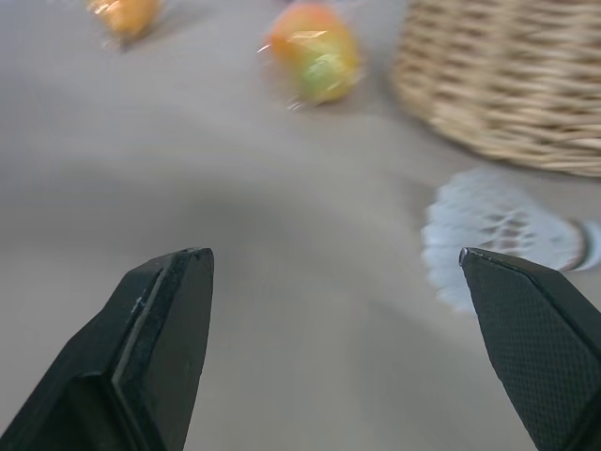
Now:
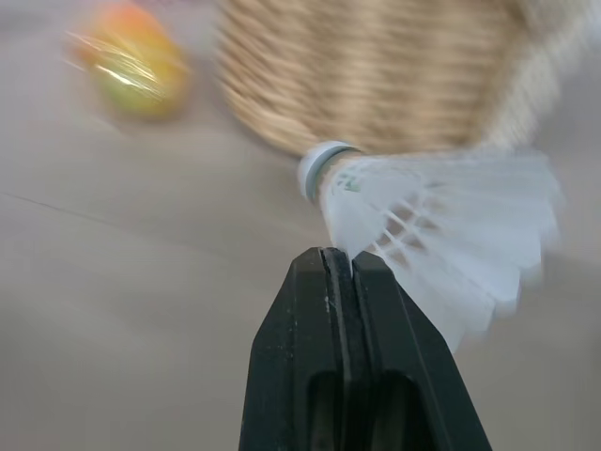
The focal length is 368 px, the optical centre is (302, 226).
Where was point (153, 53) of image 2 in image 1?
[337, 45]
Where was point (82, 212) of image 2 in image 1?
[283, 176]
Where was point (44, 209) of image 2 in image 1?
[253, 170]
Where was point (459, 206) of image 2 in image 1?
out of view
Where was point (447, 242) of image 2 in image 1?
out of view
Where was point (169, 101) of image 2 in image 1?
[345, 88]
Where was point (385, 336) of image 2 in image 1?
on the gripper
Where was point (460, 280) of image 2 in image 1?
out of view
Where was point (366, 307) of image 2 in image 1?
on the gripper
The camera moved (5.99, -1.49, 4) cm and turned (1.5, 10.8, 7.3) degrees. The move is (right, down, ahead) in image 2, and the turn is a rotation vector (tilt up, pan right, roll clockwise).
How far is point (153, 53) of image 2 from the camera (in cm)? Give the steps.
In image 1: (337, 45)
Lens distortion: small
Corrected for the turn = (337, 45) rotated by (-1.5, -10.8, -7.3) degrees = (245, 57)
Shift in x = 245 - 153 = 92 px
Pixels from centre = 245 - 302 = -57 px
Depth = (focal length · move right - pixels from centre · move ahead) / shift = (368 · 5.99 - (-57) · 4) / 92 = (2204.32 - (-228)) / 92 = 2432.32 / 92 = 26.4 cm
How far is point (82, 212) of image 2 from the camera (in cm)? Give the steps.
In image 1: (283, 176)
Lens distortion: small
Corrected for the turn = (283, 176) rotated by (-1.5, -10.8, -7.3) degrees = (206, 192)
Shift in x = 206 - 82 = 124 px
Pixels from centre = 206 - 302 = -96 px
Depth = (focal length · move right - pixels from centre · move ahead) / shift = (368 · 5.99 - (-96) · 4) / 124 = (2204.32 - (-384)) / 124 = 2588.32 / 124 = 20.9 cm
